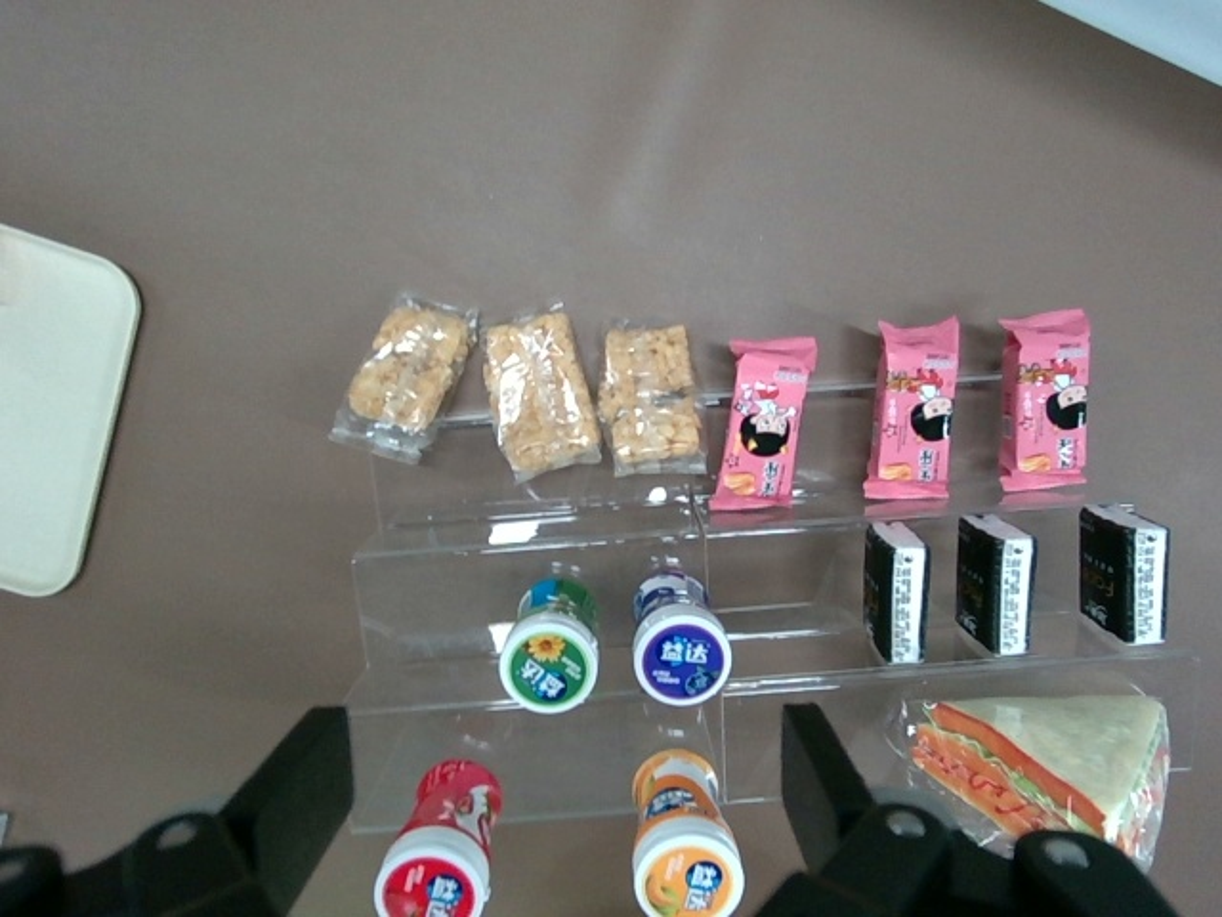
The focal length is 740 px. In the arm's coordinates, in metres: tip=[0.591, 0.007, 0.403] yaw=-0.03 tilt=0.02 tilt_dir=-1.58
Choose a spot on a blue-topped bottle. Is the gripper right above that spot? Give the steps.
Blue-topped bottle: at (682, 652)
Spot straight below the gripper: (609, 452)
Error right in the image: about 0.042 m
Error up in the image: about -0.091 m
Image right, in the arm's axes = (cos(yaw), sin(yaw)) = (cos(-0.03), sin(-0.03)) = (1.000, -0.030)
Image up, in the arm's axes = (-sin(yaw), cos(yaw)) = (0.030, 1.000)
Move = error right * image right + error up * image up = 0.042 * (1.000, -0.030) + (-0.091) * (0.030, 1.000) = (0.039, -0.092) m
New position = tip + move = (0.591, 0.007) + (0.039, -0.092) = (0.630, -0.085) m
Length of the move = sqrt(0.039^2 + (-0.092)^2) = 0.100 m
Lined up (within 0.02 m)? 0.100 >= 0.02, so no
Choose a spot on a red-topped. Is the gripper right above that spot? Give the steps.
Red-topped: at (436, 870)
Spot straight below the gripper: (609, 452)
Error right in the image: about -0.084 m
Error up in the image: about -0.175 m
Image right, in the arm's axes = (cos(yaw), sin(yaw)) = (cos(-0.03), sin(-0.03)) = (1.000, -0.030)
Image up, in the arm's axes = (-sin(yaw), cos(yaw)) = (0.030, 1.000)
Move = error right * image right + error up * image up = -0.084 * (1.000, -0.030) + (-0.175) * (0.030, 1.000) = (-0.089, -0.172) m
New position = tip + move = (0.591, 0.007) + (-0.089, -0.172) = (0.502, -0.165) m
Length of the move = sqrt((-0.089)^2 + (-0.172)^2) = 0.194 m
Lined up (within 0.02 m)? 0.194 >= 0.02, so no
